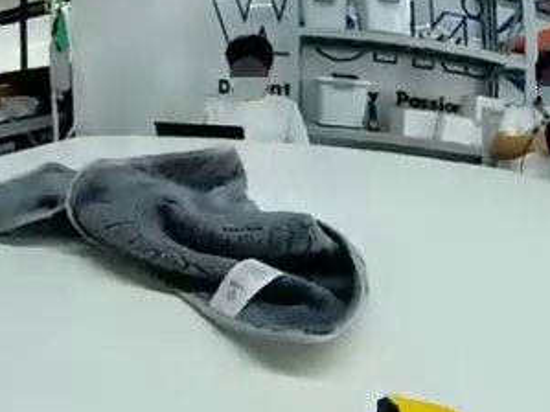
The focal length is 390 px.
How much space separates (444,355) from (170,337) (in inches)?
7.43

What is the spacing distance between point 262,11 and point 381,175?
2.188 metres

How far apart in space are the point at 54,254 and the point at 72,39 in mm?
2782

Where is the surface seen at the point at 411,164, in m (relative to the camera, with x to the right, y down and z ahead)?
(0.341, -0.099, 0.914)

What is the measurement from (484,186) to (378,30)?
1485 millimetres

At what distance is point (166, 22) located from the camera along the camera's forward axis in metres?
2.437

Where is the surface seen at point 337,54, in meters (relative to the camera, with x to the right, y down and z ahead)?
(0.468, -1.004, 2.470)

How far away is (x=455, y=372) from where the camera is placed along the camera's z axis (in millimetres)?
219

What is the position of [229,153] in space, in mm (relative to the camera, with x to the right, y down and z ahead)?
(-49, -57, 420)

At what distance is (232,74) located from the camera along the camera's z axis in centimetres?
171.1

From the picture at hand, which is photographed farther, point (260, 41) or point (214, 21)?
point (214, 21)

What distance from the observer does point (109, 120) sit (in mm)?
2577

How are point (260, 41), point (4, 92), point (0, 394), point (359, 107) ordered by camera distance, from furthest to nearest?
1. point (4, 92)
2. point (359, 107)
3. point (260, 41)
4. point (0, 394)

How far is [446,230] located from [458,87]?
2.459 metres

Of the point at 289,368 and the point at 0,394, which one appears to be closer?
the point at 0,394

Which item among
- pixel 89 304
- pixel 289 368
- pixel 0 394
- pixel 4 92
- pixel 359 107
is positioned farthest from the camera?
pixel 4 92

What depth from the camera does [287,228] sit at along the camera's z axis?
30.2cm

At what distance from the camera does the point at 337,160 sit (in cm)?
88.3

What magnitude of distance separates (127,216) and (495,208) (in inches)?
23.28

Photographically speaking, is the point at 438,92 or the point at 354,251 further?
the point at 438,92

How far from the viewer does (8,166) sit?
2.342 feet

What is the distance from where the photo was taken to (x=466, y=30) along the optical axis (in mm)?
2401

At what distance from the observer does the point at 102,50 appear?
8.036 feet
